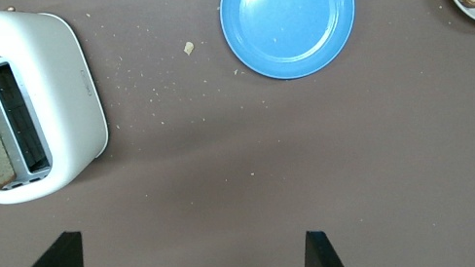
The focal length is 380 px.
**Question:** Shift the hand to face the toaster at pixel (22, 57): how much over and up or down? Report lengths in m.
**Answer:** Left 0.206 m, up 0.083 m.

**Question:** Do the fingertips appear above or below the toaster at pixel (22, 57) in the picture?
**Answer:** Below.

